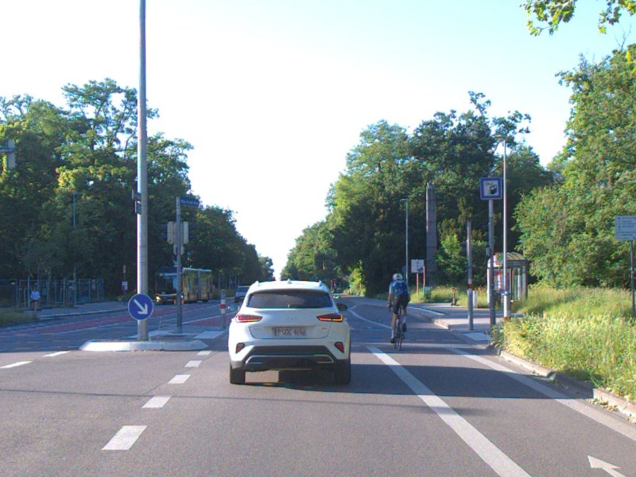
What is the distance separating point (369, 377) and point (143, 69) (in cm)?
1085

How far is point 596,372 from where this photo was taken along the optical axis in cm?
1436

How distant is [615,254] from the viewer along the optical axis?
219 ft

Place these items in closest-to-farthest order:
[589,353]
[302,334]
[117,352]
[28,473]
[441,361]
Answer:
[28,473]
[302,334]
[589,353]
[441,361]
[117,352]

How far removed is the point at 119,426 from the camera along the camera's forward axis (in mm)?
9889

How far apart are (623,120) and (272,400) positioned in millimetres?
56107

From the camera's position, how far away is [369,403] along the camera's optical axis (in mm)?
11855

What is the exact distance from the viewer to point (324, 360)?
13.4 m

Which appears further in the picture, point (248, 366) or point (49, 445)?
point (248, 366)

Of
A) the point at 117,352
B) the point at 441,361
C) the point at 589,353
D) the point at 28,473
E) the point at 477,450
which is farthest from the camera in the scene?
the point at 117,352

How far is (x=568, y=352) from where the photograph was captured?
15.4m

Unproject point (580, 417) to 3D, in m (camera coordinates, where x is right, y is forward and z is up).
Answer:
(2.96, 10.98, -1.92)

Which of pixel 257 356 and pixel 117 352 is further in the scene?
pixel 117 352

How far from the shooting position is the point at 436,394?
1294 centimetres

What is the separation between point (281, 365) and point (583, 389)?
4.23m

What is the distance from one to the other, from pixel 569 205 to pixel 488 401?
61.3m

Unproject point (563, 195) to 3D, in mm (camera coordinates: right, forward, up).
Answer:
(17892, 71404, 2953)

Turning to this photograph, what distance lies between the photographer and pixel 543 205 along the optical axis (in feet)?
234

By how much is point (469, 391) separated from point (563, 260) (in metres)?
53.8

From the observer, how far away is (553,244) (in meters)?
70.3

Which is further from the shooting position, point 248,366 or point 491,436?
point 248,366

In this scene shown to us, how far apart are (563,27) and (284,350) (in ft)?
17.8

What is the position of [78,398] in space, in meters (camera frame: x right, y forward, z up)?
(-3.09, 12.45, -1.96)
